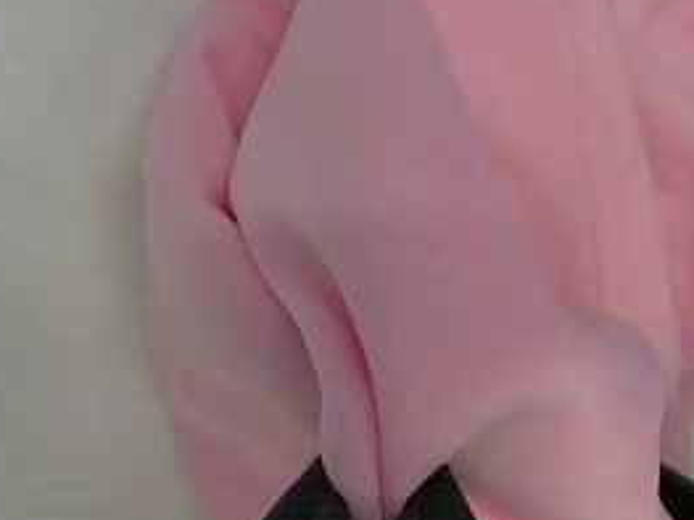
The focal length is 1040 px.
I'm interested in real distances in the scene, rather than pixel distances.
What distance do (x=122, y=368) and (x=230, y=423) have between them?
2.7cm

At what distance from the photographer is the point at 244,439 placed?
0.764 feet

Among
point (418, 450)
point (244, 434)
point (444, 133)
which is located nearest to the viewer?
point (418, 450)

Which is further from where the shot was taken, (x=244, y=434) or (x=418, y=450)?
(x=244, y=434)

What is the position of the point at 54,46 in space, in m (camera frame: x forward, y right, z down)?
(0.213, -0.058, -0.042)

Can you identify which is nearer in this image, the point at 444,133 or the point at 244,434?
the point at 444,133

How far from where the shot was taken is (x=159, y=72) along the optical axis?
22.3cm

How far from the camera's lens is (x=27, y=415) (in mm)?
218

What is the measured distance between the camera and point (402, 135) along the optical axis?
17.0cm

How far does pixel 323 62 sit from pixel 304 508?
9.8 centimetres

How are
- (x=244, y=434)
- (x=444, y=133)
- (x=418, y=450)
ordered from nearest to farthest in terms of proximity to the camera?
(x=418, y=450)
(x=444, y=133)
(x=244, y=434)

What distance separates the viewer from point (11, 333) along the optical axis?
21.5cm

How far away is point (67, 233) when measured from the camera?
8.58 inches

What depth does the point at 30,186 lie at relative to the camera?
8.42 inches

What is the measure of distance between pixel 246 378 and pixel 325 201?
3.12 inches

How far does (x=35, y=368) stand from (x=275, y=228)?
8.1cm

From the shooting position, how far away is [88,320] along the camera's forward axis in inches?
8.73

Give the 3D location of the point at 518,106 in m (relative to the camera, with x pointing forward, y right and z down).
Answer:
(0.223, 0.037, -0.032)

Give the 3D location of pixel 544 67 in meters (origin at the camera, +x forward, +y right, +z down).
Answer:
(0.226, 0.043, -0.041)

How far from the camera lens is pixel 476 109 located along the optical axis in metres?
0.217

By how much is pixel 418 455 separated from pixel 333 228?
39 mm

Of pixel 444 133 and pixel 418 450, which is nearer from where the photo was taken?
pixel 418 450
